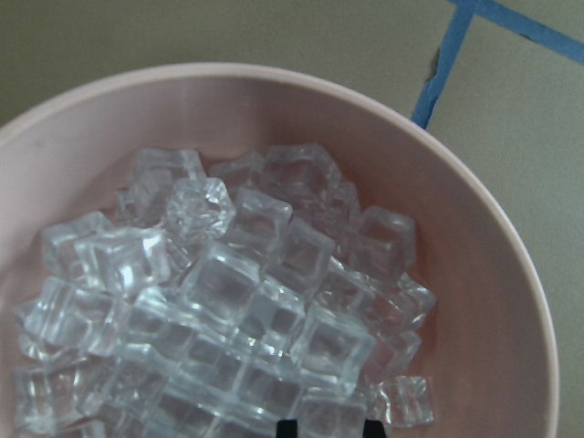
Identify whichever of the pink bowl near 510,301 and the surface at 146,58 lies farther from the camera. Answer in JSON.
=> {"value": "surface at 146,58"}
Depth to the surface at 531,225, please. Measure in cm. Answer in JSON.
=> {"value_cm": 22.5}
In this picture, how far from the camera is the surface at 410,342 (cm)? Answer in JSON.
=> {"value_cm": 18.3}
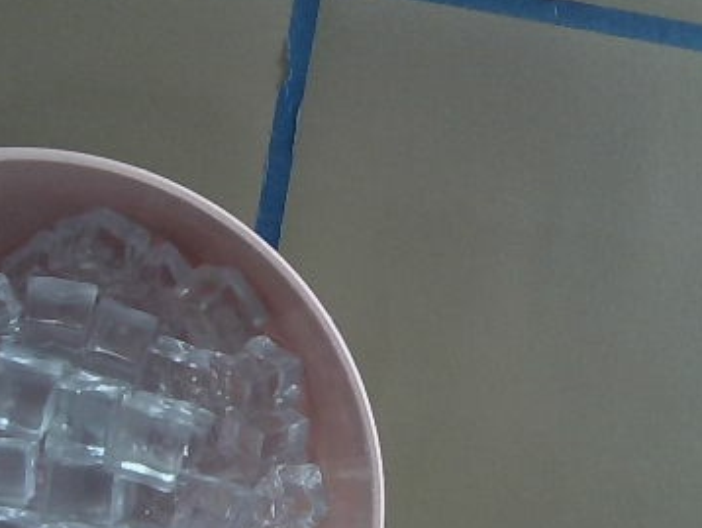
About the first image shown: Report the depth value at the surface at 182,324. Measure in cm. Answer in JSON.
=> {"value_cm": 15.3}
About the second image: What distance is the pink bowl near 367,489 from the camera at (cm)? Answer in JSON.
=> {"value_cm": 26.8}
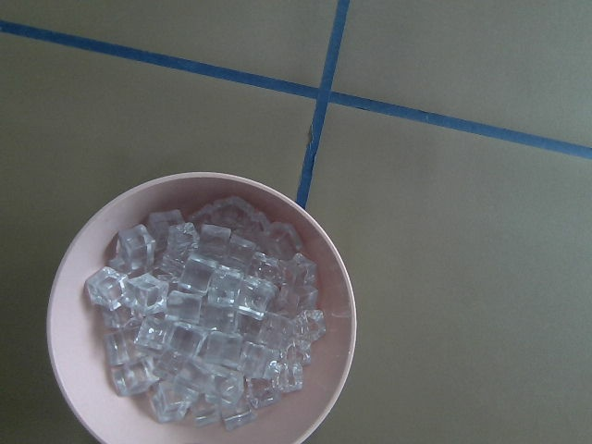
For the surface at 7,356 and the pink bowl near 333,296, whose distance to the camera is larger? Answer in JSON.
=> {"value": "surface at 7,356"}
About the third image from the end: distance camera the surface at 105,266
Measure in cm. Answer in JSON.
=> {"value_cm": 15.3}
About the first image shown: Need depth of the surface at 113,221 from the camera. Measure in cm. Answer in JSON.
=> {"value_cm": 16.2}
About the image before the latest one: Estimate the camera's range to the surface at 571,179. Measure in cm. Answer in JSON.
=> {"value_cm": 35.9}
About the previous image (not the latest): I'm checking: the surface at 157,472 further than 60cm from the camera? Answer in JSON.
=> {"value": false}
